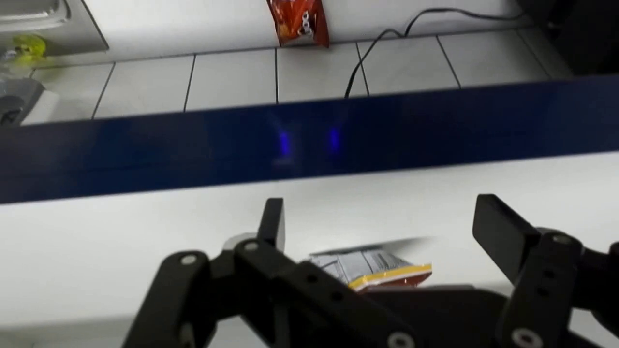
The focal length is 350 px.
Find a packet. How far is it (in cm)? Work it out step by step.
Position in the image: (300, 18)
Edges: (274, 23), (326, 23)
Apparent span = 326 − 274 = 52 px
Physical span ≈ 11.6 cm
Distance from the camera = focal length × physical span / apparent span = 350 × 11.6 / 52 = 78.1 cm
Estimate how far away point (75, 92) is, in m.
0.81
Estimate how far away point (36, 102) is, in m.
0.66
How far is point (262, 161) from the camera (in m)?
0.24
